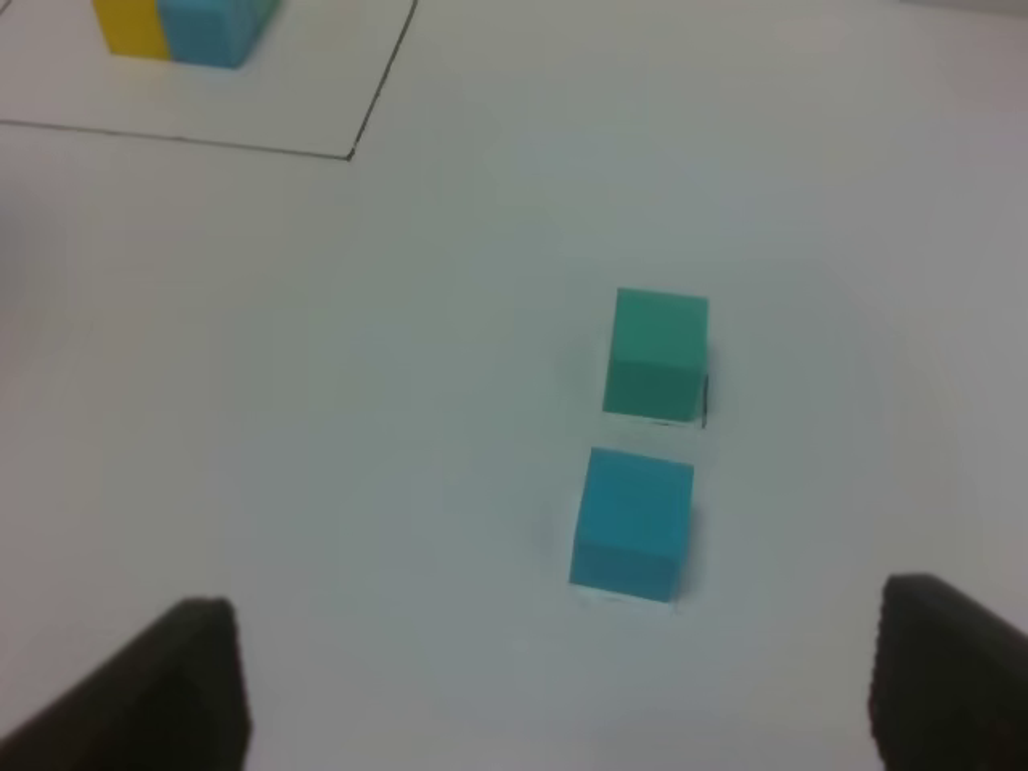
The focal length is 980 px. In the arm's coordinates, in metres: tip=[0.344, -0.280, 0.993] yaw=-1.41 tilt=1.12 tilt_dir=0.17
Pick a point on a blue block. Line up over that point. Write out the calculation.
Blue block: at (636, 501)
Going straight down, the gripper lands: below the picture
Offset right in the picture ~ 0.047 m
Offset up in the picture ~ 0.150 m
Picture right, in the arm's axes = (cos(yaw), sin(yaw)) = (cos(-1.41), sin(-1.41)) = (0.160, -0.987)
Picture up, in the arm's axes = (-sin(yaw), cos(yaw)) = (0.987, 0.160)
Move = offset right * picture right + offset up * picture up = 0.047 * (0.160, -0.987) + 0.150 * (0.987, 0.160) = (0.156, -0.022) m
Target = tip + move = (0.344, -0.280) + (0.156, -0.022) = (0.500, -0.302) m
Length of the move = sqrt(0.156**2 + (-0.022)**2) = 0.158 m
Already lined up (within 0.02 m)? 0.158 >= 0.02, so no
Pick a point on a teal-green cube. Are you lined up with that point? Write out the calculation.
Teal-green cube: at (659, 349)
Going straight down, the gripper lands: below the picture
Offset right in the picture ~ 0.063 m
Offset up in the picture ~ 0.225 m
Picture right, in the arm's axes = (cos(yaw), sin(yaw)) = (cos(-1.41), sin(-1.41)) = (0.160, -0.987)
Picture up, in the arm's axes = (-sin(yaw), cos(yaw)) = (0.987, 0.160)
Move = offset right * picture right + offset up * picture up = 0.063 * (0.160, -0.987) + 0.225 * (0.987, 0.160) = (0.232, -0.026) m
Target = tip + move = (0.344, -0.280) + (0.232, -0.026) = (0.576, -0.306) m
Length of the move = sqrt(0.232**2 + (-0.026)**2) = 0.233 m
Lined up (within 0.02 m)? 0.233 >= 0.02, so no
